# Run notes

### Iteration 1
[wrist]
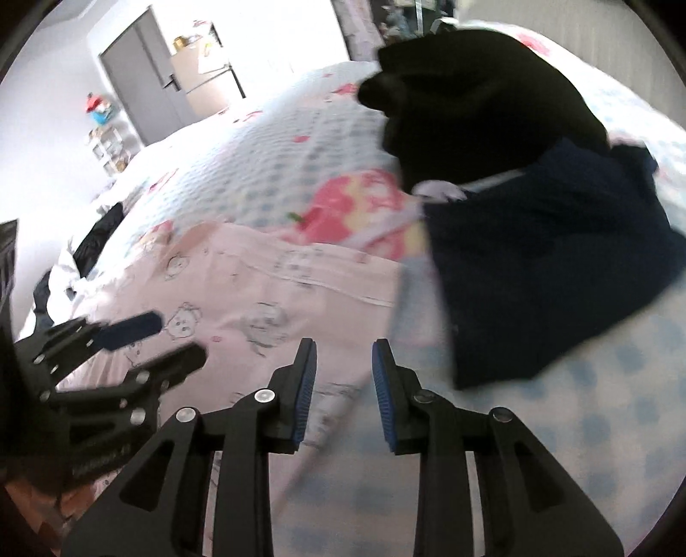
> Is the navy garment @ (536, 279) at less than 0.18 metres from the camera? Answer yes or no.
yes

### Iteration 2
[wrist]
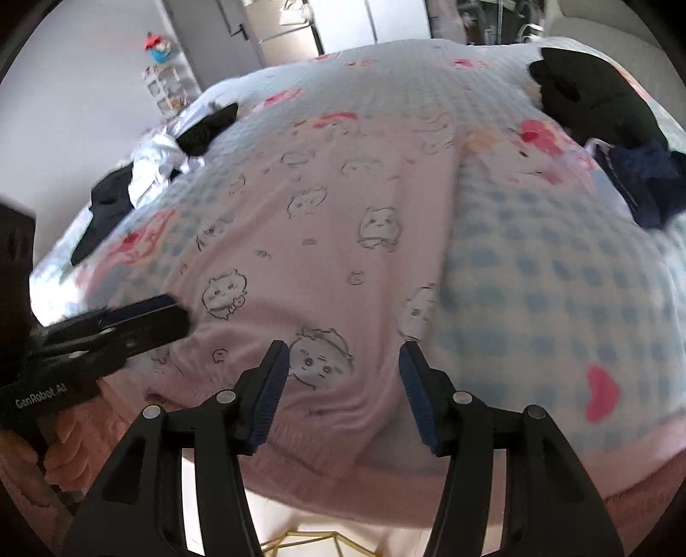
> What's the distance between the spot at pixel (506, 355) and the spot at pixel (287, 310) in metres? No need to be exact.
0.13 metres
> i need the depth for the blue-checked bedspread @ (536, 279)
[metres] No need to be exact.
0.14 metres
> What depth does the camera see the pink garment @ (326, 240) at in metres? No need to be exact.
0.20 metres

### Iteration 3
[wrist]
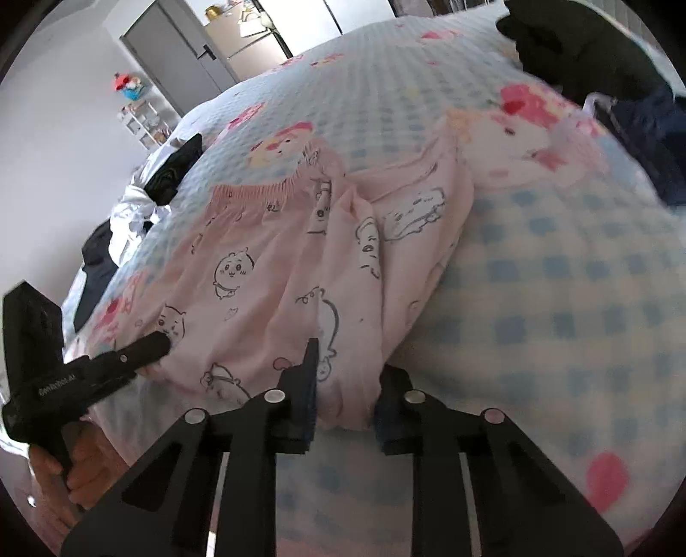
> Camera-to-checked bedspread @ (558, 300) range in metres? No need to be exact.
0.09 metres
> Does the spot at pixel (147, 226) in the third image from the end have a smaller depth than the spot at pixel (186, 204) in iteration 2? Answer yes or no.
no

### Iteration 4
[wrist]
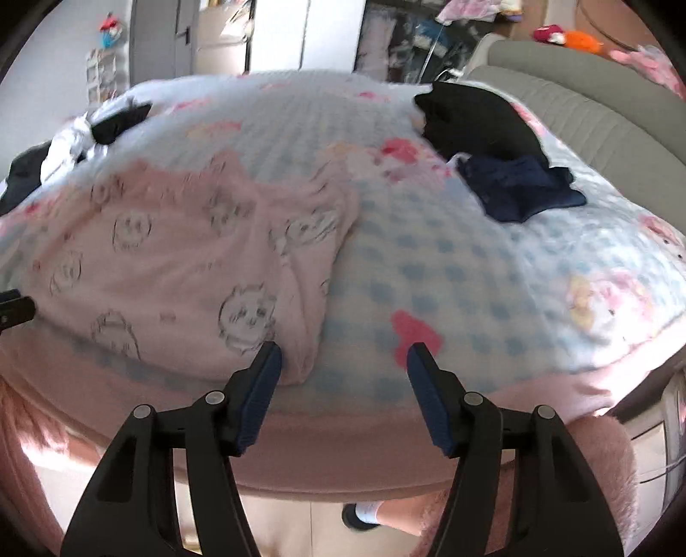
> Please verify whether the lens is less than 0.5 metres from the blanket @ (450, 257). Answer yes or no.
yes
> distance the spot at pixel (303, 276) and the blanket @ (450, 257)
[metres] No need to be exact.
0.11 metres
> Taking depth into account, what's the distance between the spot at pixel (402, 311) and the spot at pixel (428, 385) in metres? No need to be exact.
0.07 metres
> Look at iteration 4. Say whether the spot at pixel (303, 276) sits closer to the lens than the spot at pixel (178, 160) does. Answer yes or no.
yes
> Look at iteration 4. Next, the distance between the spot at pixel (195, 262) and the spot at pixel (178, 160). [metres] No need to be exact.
0.22 metres
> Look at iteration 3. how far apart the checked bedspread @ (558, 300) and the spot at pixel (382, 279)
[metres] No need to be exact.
0.09 metres
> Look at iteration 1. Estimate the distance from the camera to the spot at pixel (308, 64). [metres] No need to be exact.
1.30 metres
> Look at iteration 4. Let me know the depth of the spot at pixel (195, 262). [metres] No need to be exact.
0.15 metres
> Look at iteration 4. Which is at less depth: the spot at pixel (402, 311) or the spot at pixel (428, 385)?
the spot at pixel (428, 385)
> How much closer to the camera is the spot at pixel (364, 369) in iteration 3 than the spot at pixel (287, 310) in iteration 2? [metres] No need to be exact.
0.08 metres
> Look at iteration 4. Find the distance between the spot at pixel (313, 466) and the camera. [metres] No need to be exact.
0.10 metres
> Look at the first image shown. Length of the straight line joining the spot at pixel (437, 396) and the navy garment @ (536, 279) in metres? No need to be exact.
0.10 metres
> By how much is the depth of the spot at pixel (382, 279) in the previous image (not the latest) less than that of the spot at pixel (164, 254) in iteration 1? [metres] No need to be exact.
0.18 metres
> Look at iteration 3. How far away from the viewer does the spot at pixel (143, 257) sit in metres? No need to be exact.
0.32 metres
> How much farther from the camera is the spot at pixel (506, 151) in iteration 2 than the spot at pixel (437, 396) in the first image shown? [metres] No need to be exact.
0.16 metres
